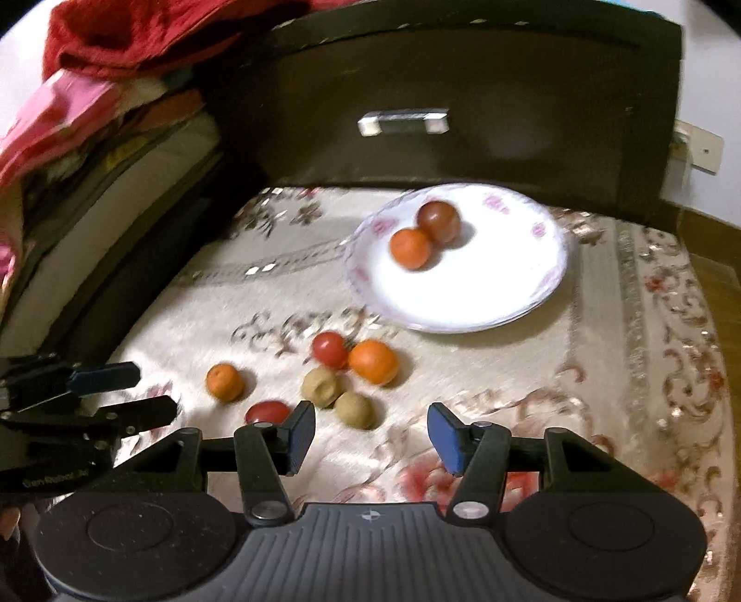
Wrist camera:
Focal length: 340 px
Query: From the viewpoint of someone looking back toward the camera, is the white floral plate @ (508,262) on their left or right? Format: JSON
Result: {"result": "left"}
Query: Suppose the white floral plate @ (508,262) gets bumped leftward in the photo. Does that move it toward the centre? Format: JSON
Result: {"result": "yes"}
